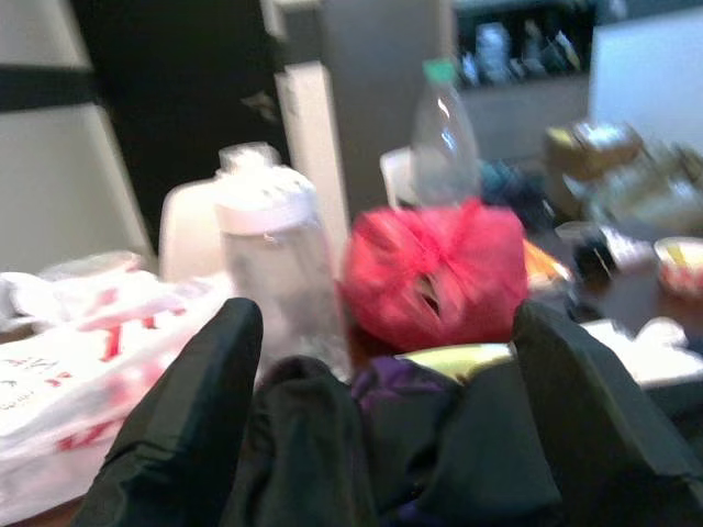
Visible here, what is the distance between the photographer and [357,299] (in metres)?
0.453

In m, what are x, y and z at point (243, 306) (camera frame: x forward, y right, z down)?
(0.096, -0.024, 0.010)

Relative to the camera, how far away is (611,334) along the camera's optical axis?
36.8 centimetres

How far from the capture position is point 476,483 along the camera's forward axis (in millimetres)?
176

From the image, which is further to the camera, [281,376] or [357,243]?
[357,243]

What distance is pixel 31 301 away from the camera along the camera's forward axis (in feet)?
1.476

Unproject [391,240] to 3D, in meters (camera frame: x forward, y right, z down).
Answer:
(0.428, 0.034, -0.020)

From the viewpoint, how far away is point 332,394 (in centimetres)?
23.7

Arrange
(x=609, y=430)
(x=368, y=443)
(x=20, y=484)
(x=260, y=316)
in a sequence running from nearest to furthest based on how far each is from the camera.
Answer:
(x=609, y=430) < (x=260, y=316) < (x=368, y=443) < (x=20, y=484)

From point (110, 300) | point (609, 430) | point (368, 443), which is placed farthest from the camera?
point (110, 300)

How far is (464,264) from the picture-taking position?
40.5cm

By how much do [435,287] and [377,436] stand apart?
19.9cm

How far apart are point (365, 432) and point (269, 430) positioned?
0.181 feet

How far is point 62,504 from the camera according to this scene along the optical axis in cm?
33.7

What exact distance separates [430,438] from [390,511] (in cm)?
3.6

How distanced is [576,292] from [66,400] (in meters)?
0.511

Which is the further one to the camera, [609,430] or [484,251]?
[484,251]

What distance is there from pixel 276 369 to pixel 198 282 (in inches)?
8.69

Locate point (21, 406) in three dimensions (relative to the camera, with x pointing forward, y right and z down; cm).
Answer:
(32.0, -24.0, 10.4)

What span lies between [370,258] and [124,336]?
238mm

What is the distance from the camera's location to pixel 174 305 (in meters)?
0.445

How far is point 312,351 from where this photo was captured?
31.2 cm
